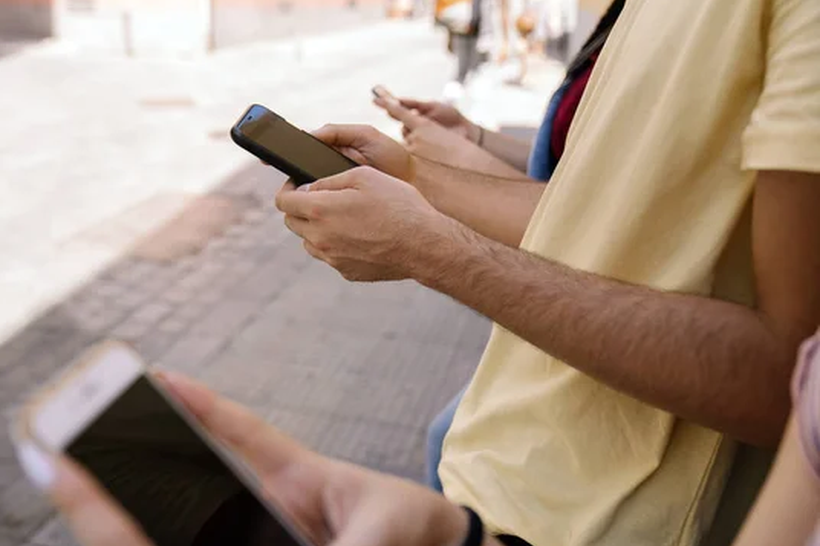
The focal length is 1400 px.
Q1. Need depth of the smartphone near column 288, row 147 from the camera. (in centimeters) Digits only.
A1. 108.0

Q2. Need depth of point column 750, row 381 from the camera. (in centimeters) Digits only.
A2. 84.1

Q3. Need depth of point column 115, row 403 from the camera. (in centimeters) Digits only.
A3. 70.9

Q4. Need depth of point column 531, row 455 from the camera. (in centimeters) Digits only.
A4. 93.9

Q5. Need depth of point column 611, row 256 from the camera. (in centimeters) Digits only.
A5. 90.6

